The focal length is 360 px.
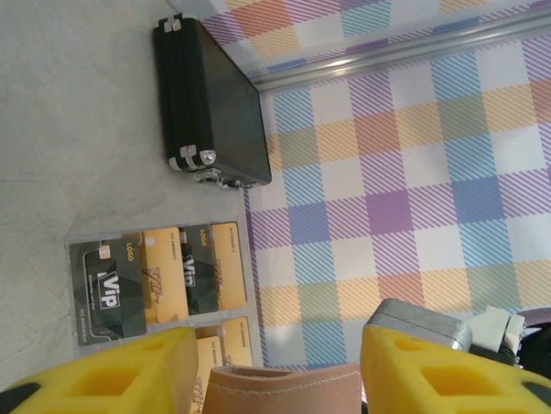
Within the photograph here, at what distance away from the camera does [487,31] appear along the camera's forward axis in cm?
73.0

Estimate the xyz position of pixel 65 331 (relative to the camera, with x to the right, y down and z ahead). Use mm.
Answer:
(-170, 100, 287)

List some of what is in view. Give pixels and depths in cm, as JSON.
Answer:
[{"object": "thin flat credit cards", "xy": [155, 283], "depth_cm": 32.8}, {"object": "large rectangular hard case", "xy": [213, 100], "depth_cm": 48.7}]

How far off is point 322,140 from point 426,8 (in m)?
0.318

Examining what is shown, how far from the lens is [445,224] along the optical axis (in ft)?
2.429

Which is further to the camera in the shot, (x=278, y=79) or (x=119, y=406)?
(x=278, y=79)

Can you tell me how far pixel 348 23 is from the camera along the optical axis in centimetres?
67.6

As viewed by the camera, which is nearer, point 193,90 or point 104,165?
point 104,165

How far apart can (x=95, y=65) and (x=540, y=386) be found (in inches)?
16.75

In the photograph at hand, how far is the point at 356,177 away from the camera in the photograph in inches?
31.24

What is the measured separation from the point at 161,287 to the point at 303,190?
1.748 feet

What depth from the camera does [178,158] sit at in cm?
46.4

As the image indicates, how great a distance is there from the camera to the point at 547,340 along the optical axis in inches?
8.00

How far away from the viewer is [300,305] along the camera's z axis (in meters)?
0.800

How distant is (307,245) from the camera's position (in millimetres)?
808

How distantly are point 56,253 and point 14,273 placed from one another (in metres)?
0.039

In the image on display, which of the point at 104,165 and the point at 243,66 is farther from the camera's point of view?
the point at 243,66

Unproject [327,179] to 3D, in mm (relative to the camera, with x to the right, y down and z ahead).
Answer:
(116, -61, 810)
